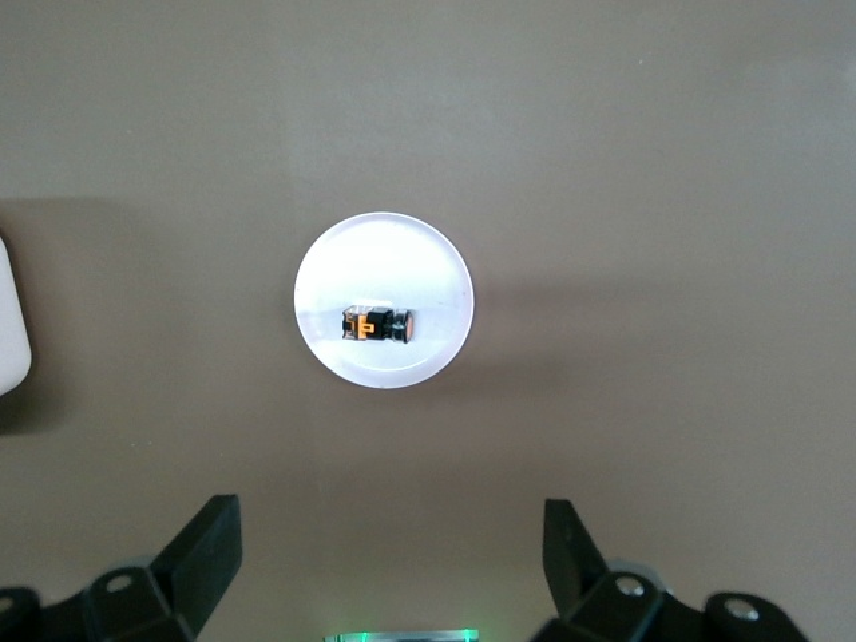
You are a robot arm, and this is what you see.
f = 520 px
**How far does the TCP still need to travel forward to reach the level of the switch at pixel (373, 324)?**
Around 0.359 metres.

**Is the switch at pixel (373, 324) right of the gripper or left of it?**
Left.

